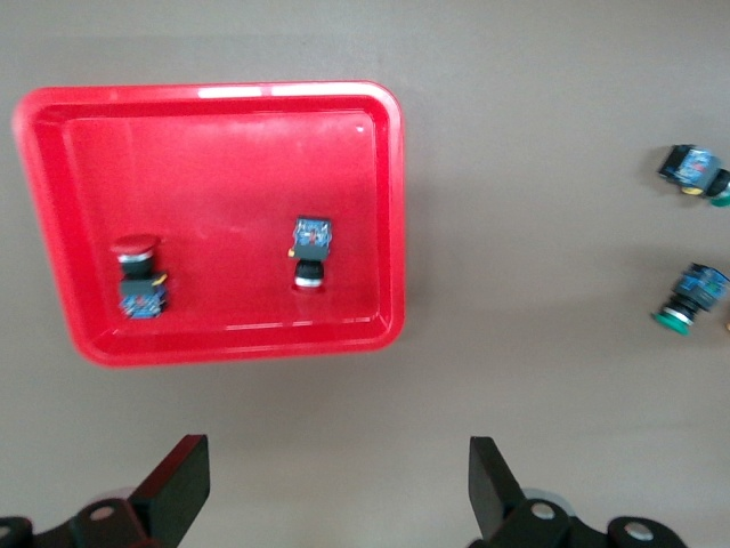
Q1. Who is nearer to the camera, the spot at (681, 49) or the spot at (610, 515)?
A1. The spot at (681, 49)

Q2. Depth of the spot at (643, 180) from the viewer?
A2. ~46.9 centimeters

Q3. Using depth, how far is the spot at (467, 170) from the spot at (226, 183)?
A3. ~23.9 centimeters

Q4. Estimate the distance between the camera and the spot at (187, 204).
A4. ~43.2 centimeters

